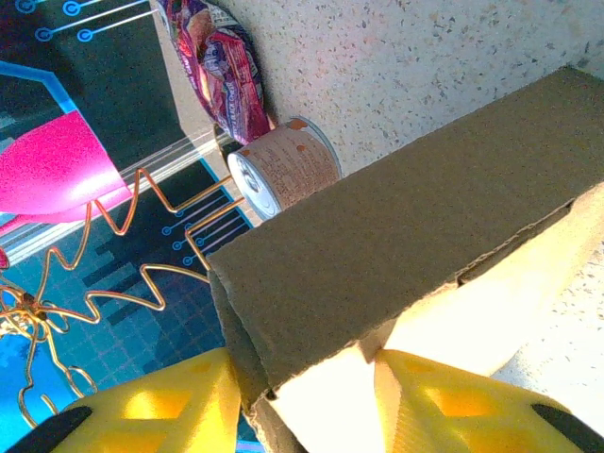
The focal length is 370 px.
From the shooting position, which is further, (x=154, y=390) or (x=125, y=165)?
(x=125, y=165)

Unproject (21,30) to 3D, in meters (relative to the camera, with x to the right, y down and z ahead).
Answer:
(-0.299, -0.211, 0.388)

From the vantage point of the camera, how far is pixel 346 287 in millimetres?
84

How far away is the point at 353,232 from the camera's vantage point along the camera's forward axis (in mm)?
93

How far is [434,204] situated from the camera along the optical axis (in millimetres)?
95

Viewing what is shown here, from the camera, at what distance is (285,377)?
0.242ft

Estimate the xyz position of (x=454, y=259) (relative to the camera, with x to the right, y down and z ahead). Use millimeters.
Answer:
(35, 7, 86)

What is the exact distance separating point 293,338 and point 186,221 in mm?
690

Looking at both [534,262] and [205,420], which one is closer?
[205,420]

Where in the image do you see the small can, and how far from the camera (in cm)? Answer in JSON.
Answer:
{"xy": [284, 170], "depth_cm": 27.4}

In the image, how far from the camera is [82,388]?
0.616 metres

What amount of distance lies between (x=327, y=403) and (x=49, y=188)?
13.57 inches

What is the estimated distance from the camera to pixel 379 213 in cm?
9.6

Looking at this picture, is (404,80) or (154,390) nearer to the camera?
(154,390)

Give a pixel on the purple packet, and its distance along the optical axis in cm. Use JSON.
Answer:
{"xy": [226, 75], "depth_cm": 28.8}

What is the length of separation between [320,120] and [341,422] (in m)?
0.224

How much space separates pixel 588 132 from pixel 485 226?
51mm

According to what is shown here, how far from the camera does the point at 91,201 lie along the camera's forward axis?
0.369 metres

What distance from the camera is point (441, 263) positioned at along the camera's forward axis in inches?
3.37
